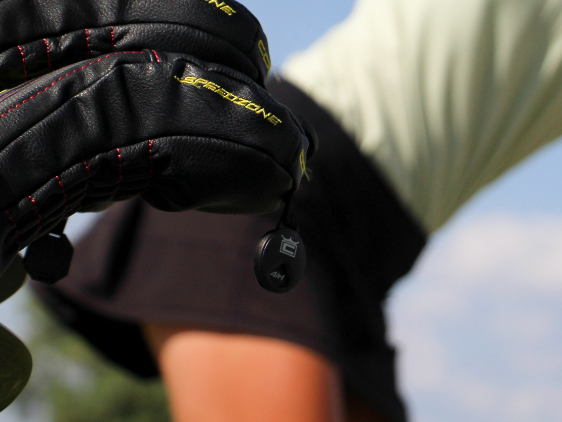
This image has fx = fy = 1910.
Q1. Give the depth of the light green polo shirt @ x=506, y=6 relative to the camera. Use m. Format: JSON
A1. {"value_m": 1.70}

Q2. At what distance from the camera does the black leather headcover @ x=87, y=160 appear? Use m. Format: JSON
A2. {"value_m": 1.05}

Q3. Please report the distance between the lens and the black golf skirt @ x=229, y=288. Use m. Format: JSON
A3. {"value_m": 1.58}

